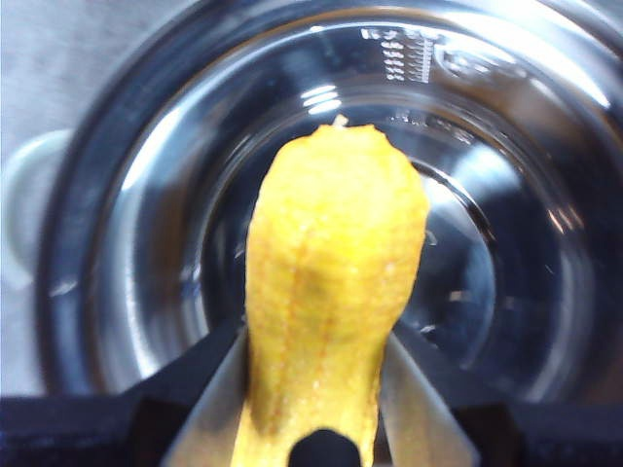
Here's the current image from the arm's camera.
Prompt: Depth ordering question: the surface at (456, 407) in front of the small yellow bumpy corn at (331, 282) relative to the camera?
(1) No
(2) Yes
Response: 2

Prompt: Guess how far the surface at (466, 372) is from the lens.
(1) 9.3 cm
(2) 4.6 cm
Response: 1

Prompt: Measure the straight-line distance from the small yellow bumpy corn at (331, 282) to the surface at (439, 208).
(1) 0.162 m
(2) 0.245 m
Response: 1

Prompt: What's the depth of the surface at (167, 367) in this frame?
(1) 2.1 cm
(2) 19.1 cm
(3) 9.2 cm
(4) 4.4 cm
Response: 3

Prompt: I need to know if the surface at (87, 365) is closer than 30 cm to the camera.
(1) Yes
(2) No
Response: 1

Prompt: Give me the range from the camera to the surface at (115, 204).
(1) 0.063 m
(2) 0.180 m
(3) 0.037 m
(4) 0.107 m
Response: 2

